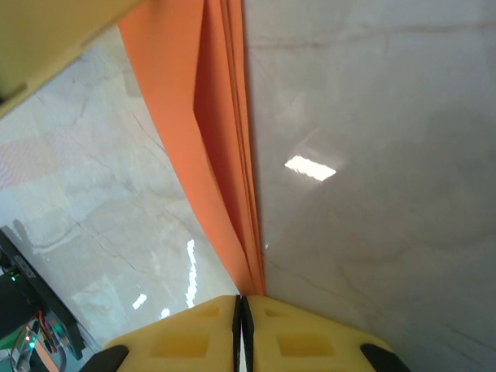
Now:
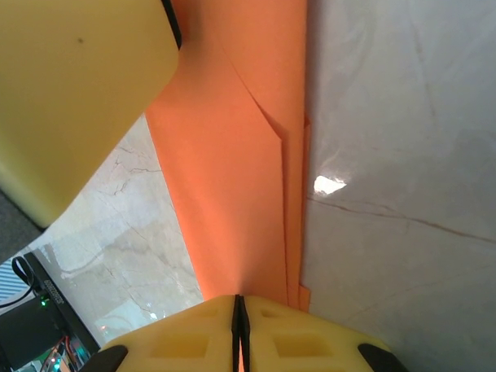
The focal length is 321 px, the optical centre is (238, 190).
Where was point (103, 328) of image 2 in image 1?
[81, 302]
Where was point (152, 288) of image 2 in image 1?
[132, 245]
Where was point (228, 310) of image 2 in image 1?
on the gripper
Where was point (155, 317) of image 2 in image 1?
[137, 279]
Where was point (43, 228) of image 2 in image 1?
moved
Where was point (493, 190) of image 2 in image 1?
out of view
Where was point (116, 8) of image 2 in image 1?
out of view
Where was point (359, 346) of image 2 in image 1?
on the gripper
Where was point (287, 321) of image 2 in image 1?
on the gripper
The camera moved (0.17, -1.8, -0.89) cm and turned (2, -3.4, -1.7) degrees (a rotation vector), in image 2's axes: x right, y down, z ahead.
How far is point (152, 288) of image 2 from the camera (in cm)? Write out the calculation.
In image 1: (132, 245)
Lens distortion: small
Corrected for the turn = (132, 245) rotated by (-2, 3.4, 1.7) degrees = (150, 253)
Parallax in y = 253 - 288 = -35 px
Pixels from centre = 253 - 190 = 63 px
Depth = (focal length * move down - pixels from centre * move ahead) / parallax = (321 * (-1.8) - 63 * (-0.89)) / (-35) = (-577.8 - (-56.07)) / (-35) = -521.73 / (-35) = 14.9 cm
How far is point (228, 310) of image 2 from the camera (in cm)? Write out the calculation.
In image 1: it moves with the camera, so can't triangulate
Depth by eye ≈ 7.8 cm
